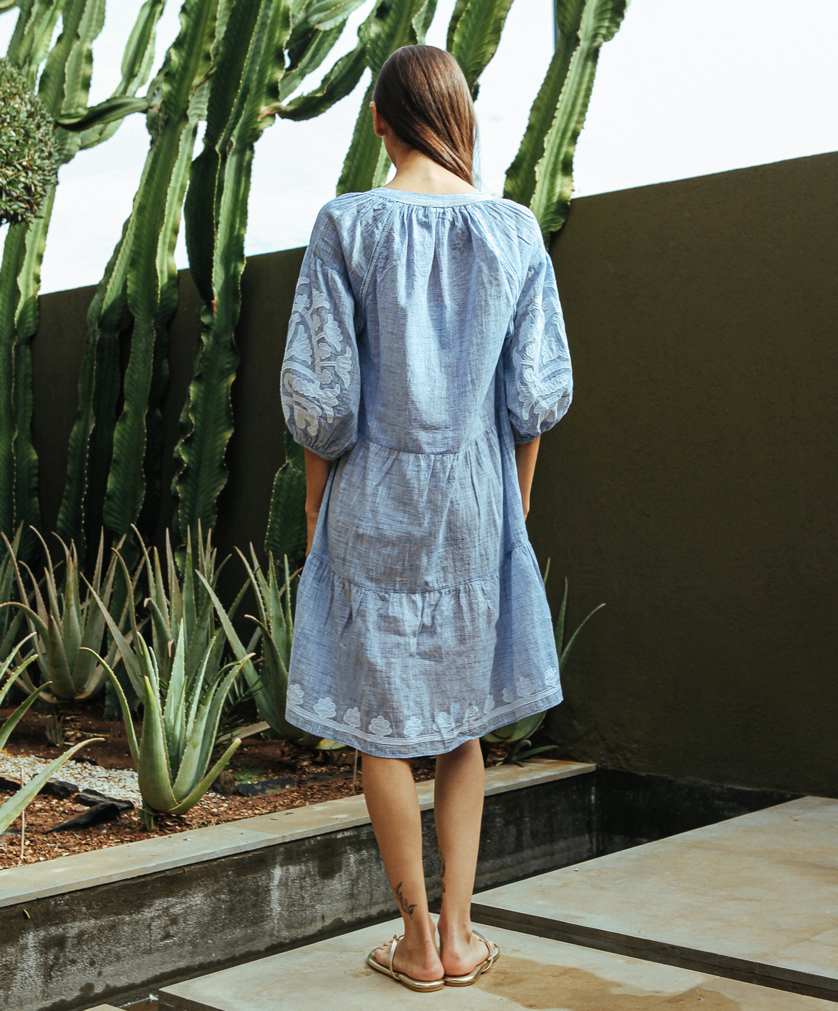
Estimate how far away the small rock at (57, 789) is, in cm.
280.5
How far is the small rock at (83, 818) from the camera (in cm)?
249.4
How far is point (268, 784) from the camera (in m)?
2.885
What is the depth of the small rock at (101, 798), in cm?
273.4
